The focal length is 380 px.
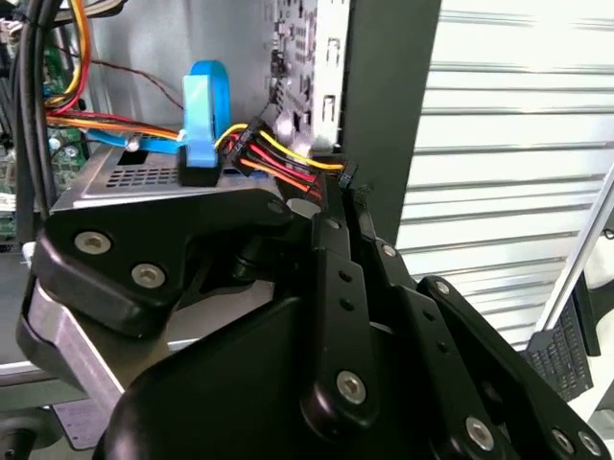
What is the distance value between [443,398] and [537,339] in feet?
2.12

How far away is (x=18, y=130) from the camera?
0.21 metres

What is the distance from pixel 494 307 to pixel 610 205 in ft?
0.64

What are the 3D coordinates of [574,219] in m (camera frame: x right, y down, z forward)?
(0.343, -0.010, 0.481)

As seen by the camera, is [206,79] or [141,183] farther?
[141,183]

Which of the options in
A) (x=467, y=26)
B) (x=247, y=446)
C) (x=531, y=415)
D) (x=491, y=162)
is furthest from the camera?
(x=491, y=162)

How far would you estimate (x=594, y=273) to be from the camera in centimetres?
70.2

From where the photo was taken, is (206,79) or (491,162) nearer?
(206,79)

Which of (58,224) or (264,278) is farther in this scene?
(264,278)

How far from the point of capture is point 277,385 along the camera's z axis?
6.6 centimetres

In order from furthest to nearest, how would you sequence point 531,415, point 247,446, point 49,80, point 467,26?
point 467,26 > point 49,80 > point 531,415 > point 247,446

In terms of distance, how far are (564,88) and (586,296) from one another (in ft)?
1.66

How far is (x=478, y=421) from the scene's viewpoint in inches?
2.64

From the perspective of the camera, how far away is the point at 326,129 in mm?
166

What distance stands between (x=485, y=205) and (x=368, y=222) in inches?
13.62

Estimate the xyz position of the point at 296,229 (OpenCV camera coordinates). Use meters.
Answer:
(-0.003, 0.001, 0.118)

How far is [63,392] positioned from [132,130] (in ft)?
0.50

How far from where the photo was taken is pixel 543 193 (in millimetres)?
445

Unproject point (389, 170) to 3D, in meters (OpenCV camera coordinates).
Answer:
(0.039, -0.027, 0.178)

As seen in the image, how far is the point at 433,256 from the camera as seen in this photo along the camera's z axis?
45.4cm

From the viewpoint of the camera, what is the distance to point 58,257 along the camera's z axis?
65mm

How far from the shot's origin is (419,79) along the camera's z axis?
160 millimetres

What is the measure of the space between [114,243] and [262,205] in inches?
1.86
